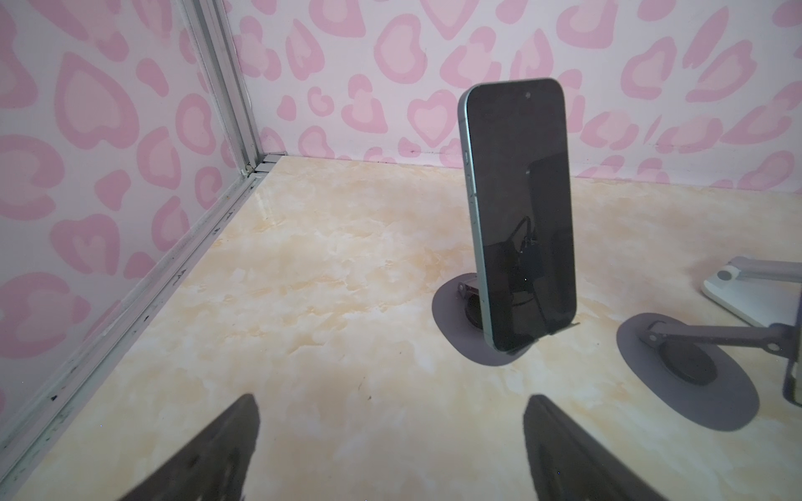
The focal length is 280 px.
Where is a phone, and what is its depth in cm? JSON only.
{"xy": [513, 134], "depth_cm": 15.7}
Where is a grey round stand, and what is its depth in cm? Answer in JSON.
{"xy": [466, 338], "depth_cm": 22.6}
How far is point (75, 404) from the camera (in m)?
0.192
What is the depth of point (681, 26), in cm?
32.3
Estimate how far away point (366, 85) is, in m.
0.396
